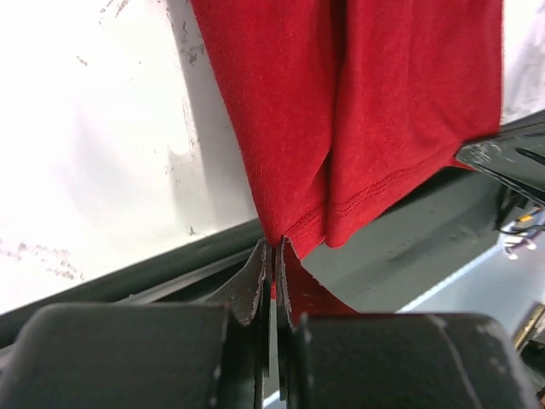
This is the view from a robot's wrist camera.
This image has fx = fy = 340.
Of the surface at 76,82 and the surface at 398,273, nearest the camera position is the surface at 76,82.
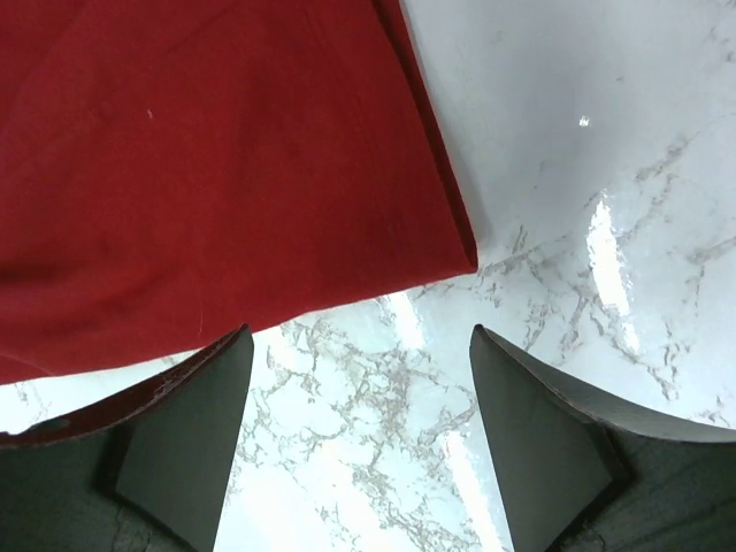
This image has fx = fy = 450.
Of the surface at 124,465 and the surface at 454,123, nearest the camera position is the surface at 124,465.
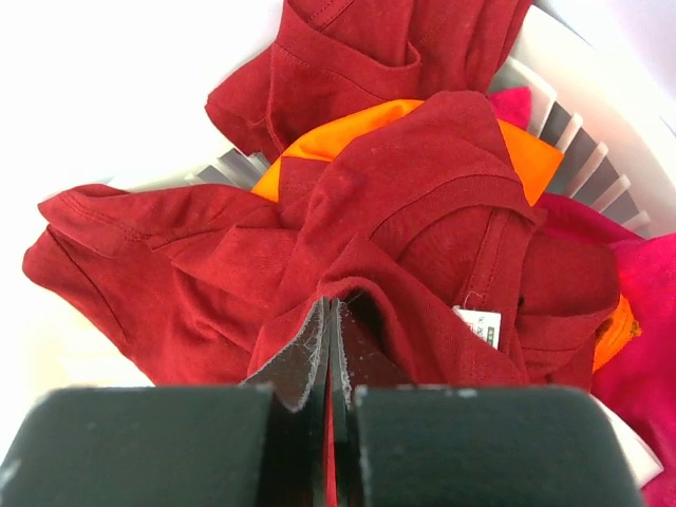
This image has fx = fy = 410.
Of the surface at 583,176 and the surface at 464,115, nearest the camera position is the surface at 464,115.
